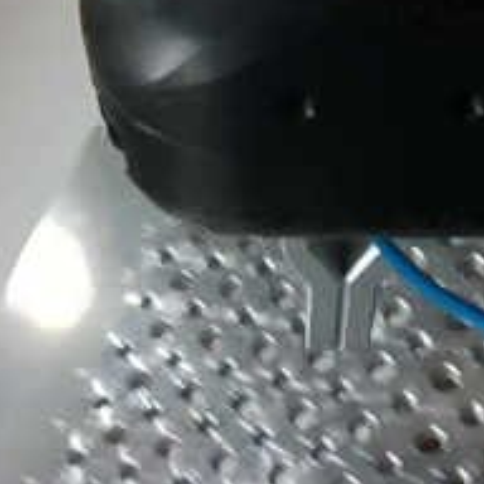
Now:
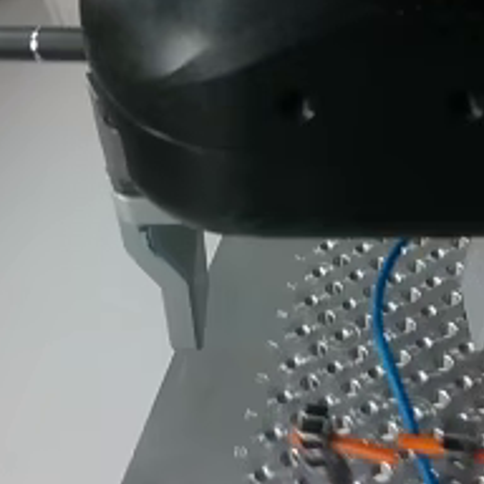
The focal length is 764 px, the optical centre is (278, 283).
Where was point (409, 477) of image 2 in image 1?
hidden
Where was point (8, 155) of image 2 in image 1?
out of view
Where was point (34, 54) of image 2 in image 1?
out of view
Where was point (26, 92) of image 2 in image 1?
out of view
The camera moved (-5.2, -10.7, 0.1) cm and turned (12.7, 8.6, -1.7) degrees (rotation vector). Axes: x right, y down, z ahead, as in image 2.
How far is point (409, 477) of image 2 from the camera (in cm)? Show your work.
In image 1: hidden, so can't triangulate
Estimated depth ≈ 32.1 cm
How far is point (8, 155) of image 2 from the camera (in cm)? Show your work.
In image 1: out of view, so can't triangulate
Estimated depth ≈ 173.5 cm
